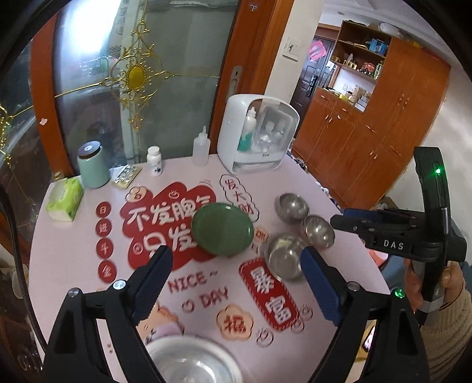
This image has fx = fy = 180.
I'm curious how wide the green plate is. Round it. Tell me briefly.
It measures about 18 cm.
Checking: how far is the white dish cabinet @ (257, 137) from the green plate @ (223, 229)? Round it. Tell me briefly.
It's about 36 cm.
